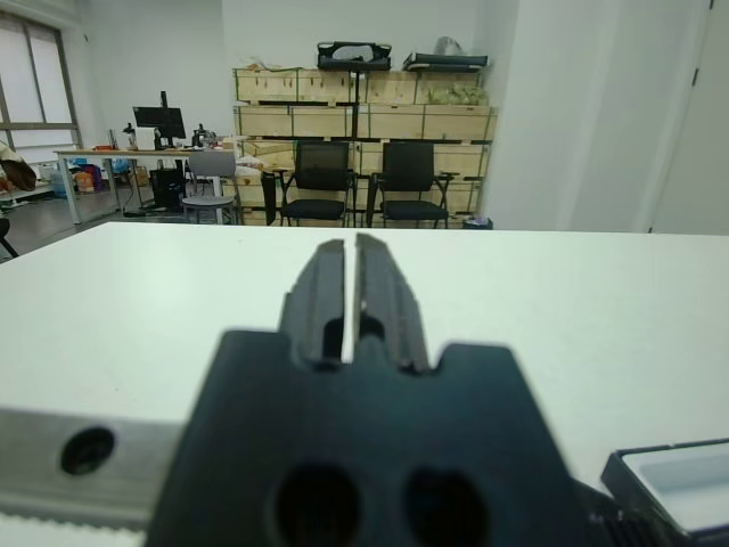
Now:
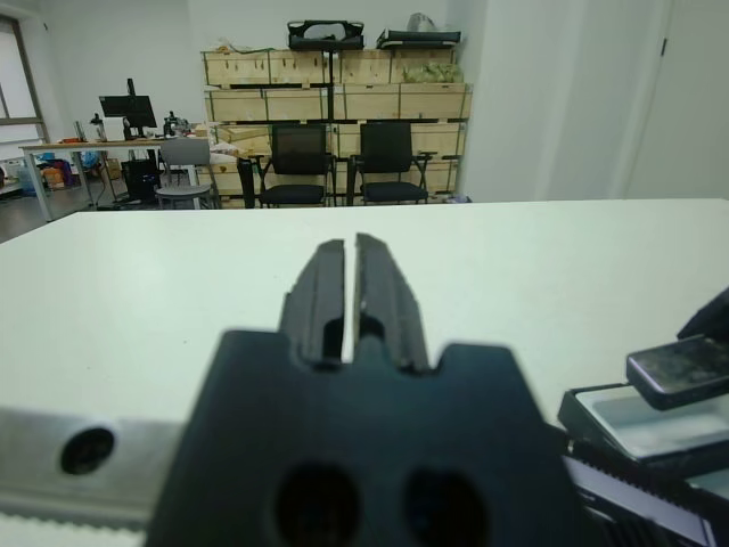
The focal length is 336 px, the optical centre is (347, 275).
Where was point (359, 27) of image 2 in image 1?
[387, 50]
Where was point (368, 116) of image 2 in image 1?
[391, 136]
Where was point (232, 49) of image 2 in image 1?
[263, 67]
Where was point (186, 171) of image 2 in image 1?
[211, 181]
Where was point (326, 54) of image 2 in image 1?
[353, 74]
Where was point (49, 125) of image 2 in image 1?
[83, 132]
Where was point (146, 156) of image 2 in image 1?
[174, 166]
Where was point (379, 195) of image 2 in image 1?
[399, 213]
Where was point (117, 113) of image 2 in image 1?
[149, 123]
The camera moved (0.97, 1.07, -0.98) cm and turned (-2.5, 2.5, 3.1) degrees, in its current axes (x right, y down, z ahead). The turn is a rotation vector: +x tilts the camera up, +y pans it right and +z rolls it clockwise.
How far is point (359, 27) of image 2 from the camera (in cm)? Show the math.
Match in image 1: (387, 50)
Lens distortion: small
With the camera's turn undone = (387, 50) rotated by (2.5, -2.5, -3.1) degrees = (360, 27)
Disparity in x = 360 - 359 = 1 px, too small to triangulate
Depth by eye: about 272.4 cm
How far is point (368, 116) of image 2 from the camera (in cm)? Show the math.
Match in image 1: (391, 136)
Lens distortion: small
With the camera's turn undone = (391, 136) rotated by (2.5, -2.5, -3.1) degrees = (369, 117)
Disparity in x = 369 - 368 = 1 px, too small to triangulate
Depth by eye: about 289.8 cm
